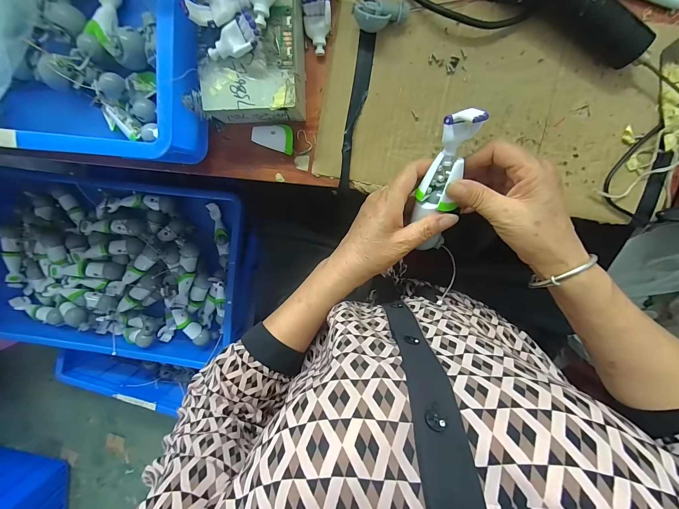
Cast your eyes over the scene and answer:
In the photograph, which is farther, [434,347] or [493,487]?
[434,347]

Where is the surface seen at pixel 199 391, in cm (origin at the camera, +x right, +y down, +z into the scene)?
(-13.9, 13.6, 29.9)

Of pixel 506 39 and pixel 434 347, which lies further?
pixel 506 39

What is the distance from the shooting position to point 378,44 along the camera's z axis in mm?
312

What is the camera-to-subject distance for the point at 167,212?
64.5 centimetres

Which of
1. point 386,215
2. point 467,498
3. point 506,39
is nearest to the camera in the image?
point 467,498

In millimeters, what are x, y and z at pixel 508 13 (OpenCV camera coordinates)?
(165, -235, 295)

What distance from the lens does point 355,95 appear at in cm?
32.3

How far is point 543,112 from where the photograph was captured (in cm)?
31.3

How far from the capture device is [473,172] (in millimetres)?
287

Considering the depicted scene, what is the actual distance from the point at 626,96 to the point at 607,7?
8.8 centimetres

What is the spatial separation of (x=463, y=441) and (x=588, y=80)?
0.36 meters

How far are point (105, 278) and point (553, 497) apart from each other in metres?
0.77

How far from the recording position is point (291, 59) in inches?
10.97

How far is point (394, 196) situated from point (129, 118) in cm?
29.9

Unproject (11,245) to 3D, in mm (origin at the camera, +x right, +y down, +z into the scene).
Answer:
(-716, -19, 661)

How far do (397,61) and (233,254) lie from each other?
451 millimetres

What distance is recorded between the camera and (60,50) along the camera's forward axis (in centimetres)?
31.4

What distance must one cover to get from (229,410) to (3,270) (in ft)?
2.50

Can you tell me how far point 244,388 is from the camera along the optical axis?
29.3 cm

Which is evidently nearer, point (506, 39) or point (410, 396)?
point (410, 396)

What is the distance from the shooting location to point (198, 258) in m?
0.64

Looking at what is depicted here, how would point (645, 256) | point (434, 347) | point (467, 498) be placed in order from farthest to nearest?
point (645, 256) → point (434, 347) → point (467, 498)
